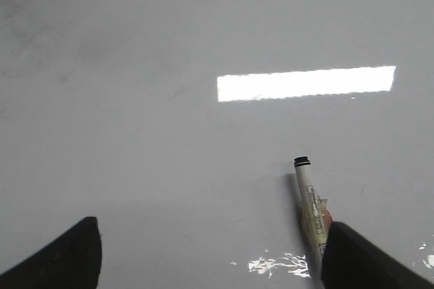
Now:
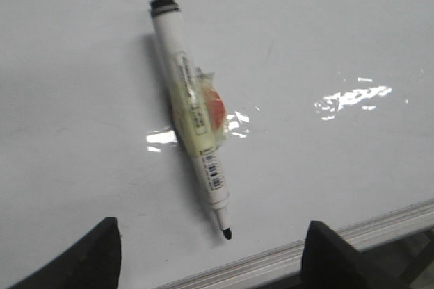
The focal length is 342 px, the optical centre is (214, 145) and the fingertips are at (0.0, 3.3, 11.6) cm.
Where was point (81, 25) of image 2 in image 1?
[255, 166]
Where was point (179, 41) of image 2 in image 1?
[309, 179]
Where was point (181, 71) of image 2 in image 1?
[310, 196]
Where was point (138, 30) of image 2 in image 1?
[283, 171]
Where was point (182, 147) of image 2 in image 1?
[305, 242]
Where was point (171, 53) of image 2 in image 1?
[305, 185]
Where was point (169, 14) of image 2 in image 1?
[304, 165]
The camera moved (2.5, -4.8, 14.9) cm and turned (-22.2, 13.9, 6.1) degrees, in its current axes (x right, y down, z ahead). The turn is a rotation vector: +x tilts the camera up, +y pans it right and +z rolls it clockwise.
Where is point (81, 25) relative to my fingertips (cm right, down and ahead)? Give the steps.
In image 1: (255, 166)
Lens distortion: small
Without the rotation = (255, 166) rotated by (22.2, -13.9, -6.1) degrees = (165, 29)
Disparity in x = 165 − 81 = 84 px
Pixels from centre = 165 − 214 = -49 px
Depth = (focal length × move right − pixels from centre × move ahead) / disparity = (342 × 2.5 − (-49) × 14.9) / 84 = (855 − (-730.1)) / 84 = 1585.1 / 84 = 18.9 cm
Right of the camera = (x − centre x) × depth / focal length = (81 − 214) × 18.9 / 342 = -7.3 cm
Down from the camera = (y − centre y) × depth / focal length = (25 − 145) × 18.9 / 342 = -6.6 cm
From the fingertips = (right, down, depth) − fingertips = (-7.3, -6.6, 18.9) − (0.0, 3.3, 11.6) = (-7.3, -9.9, 7.3) cm
Between the fingers? no
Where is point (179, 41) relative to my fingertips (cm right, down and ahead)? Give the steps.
In image 1: (309, 179)
Lens distortion: small
Without the rotation = (309, 179) rotated by (22.2, -13.9, -6.1) degrees = (221, 38)
Disparity in x = 221 − 179 = 42 px
Pixels from centre = 221 − 214 = 7 px
Depth = (focal length × move right − pixels from centre × move ahead) / disparity = (342 × 2.5 − 7 × 14.9) / 42 = (855 − 104.3) / 42 = 750.7 / 42 = 17.9 cm
Right of the camera = (x − centre x) × depth / focal length = (179 − 214) × 17.9 / 342 = -1.8 cm
Down from the camera = (y − centre y) × depth / focal length = (41 − 145) × 17.9 / 342 = -5.4 cm
From the fingertips = (right, down, depth) − fingertips = (-1.8, -5.4, 17.9) − (0.0, 3.3, 11.6) = (-1.8, -8.7, 6.3) cm
Between the fingers? no
